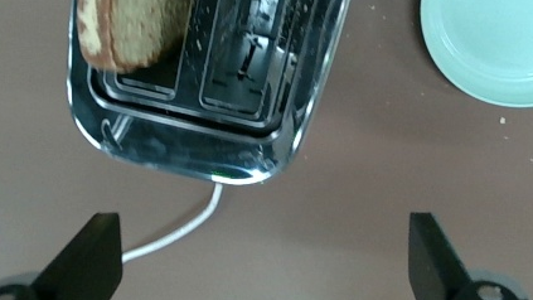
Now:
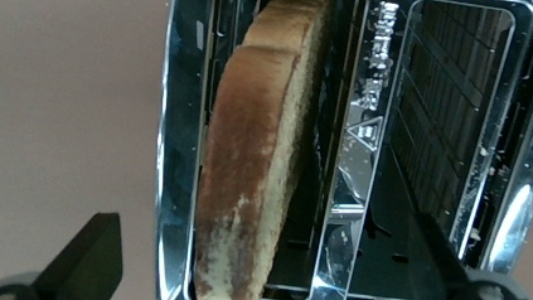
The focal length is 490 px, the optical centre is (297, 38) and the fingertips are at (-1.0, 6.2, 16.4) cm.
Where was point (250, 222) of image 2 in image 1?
out of view
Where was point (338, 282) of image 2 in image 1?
[194, 81]
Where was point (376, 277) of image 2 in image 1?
[229, 94]
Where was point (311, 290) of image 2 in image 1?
[176, 87]
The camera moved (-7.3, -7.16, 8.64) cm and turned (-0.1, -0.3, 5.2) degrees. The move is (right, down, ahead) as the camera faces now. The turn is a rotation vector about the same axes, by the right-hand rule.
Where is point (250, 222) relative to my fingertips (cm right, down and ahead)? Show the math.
In image 1: out of view, so can't triangulate
Estimated depth ~ 13.3 cm
Right of the camera = (x - centre x) * depth / focal length = (250 - 297) * 13.3 / 490 = -1.3 cm
Down from the camera = (y - centre y) * depth / focal length = (222 - 38) * 13.3 / 490 = 5.0 cm
Offset = (right, down, depth) - fingertips = (-1.3, 5.0, 13.3) - (-1.0, 6.2, 16.4) = (-0.3, -1.2, -3.1) cm
Would closing now pinch that exact spot? maybe
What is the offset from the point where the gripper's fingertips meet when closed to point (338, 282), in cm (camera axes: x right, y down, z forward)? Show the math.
In image 1: (194, 81)
Lens distortion: small
Corrected for the turn = (194, 81) rotated by (0.1, 0.3, -5.2) degrees = (201, 89)
Parallax in y = 89 - 282 = -193 px
Pixels from centre = 89 - 38 = 51 px
Depth = (focal length * move down - pixels from centre * move ahead) / parallax = (490 * (-7.16) - 51 * 8.64) / (-193) = (-3508.4 - 440.64) / (-193) = -3949.04 / (-193) = 20.5 cm
Right of the camera = (x - centre x) * depth / focal length = (338 - 297) * 20.5 / 490 = 1.7 cm
Down from the camera = (y - centre y) * depth / focal length = (282 - 38) * 20.5 / 490 = 10.2 cm
Offset = (right, down, depth) - fingertips = (1.7, 10.2, 20.5) - (-1.0, 6.2, 16.4) = (2.7, 4.0, 4.1) cm
Would closing now pinch that exact spot? no
